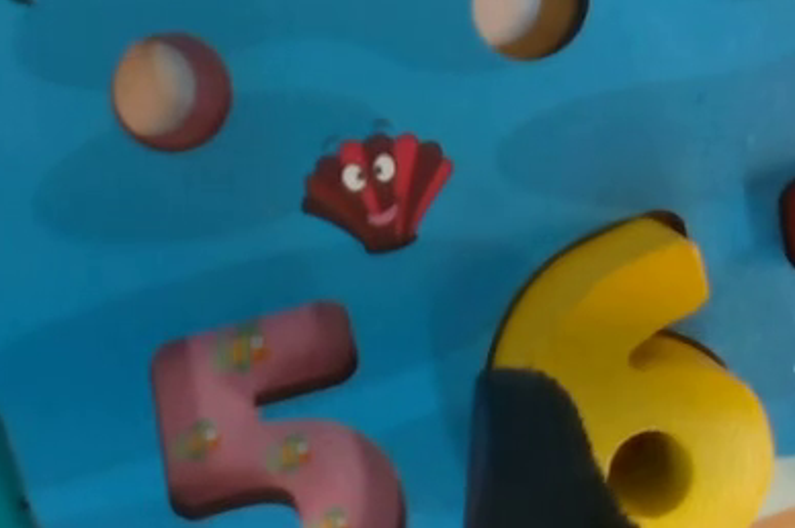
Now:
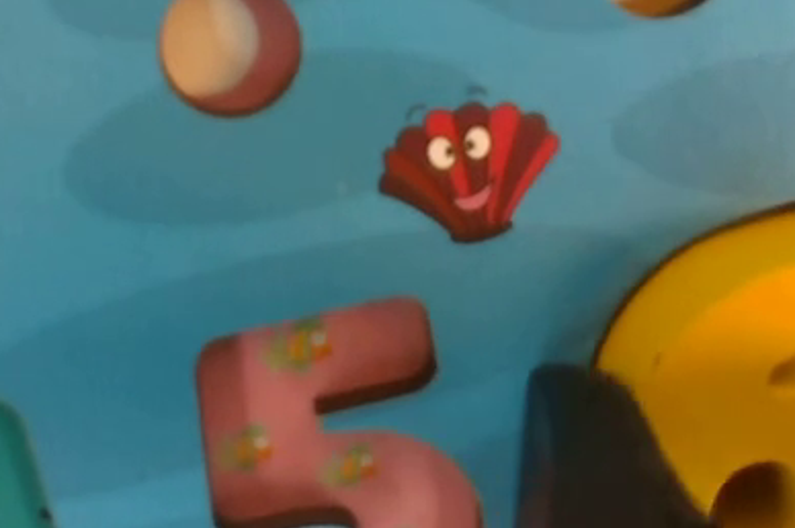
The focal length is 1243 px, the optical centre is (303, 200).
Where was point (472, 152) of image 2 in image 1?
[380, 176]
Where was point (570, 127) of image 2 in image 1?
[461, 153]
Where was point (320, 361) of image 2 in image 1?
[259, 361]
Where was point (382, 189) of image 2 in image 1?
[305, 209]
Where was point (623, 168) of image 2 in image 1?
[507, 187]
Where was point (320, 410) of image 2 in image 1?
[259, 403]
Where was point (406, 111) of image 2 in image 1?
[323, 142]
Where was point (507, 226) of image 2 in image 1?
[412, 238]
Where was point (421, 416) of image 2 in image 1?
[346, 406]
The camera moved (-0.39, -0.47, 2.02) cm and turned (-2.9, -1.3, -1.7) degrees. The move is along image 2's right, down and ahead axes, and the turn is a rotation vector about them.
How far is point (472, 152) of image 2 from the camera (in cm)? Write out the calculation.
In image 1: (380, 176)
Lens distortion: small
Without the rotation = (380, 176) rotated by (2.9, 1.3, 1.7) degrees = (410, 116)
Disparity in x = 410 − 472 = -62 px
Pixels from centre = 410 − 303 = 107 px
Depth = (focal length × move right − pixels from centre × move ahead) ÷ disparity = (1243 × (-0.39) − 107 × 2.02) ÷ (-62) = (-484.77 − 216.14) ÷ (-62) = -700.91 ÷ (-62) = 11.3 cm
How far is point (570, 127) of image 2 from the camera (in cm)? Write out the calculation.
In image 1: (461, 153)
Lens distortion: small
Without the rotation = (461, 153) rotated by (2.9, 1.3, 1.7) degrees = (493, 95)
Disparity in x = 493 − 570 = -77 px
Pixels from centre = 493 − 303 = 190 px
Depth = (focal length × move right − pixels from centre × move ahead) ÷ disparity = (1243 × (-0.39) − 190 × 2.02) ÷ (-77) = (-484.77 − 383.8) ÷ (-77) = -868.57 ÷ (-77) = 11.3 cm
